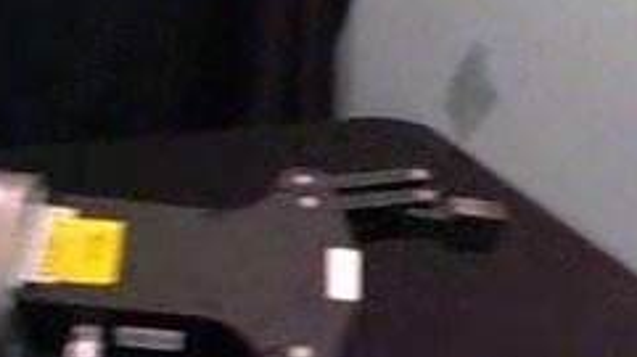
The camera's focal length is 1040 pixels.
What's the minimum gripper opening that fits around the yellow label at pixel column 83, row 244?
0.022 metres

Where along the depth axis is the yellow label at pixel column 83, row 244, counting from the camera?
0.304 metres

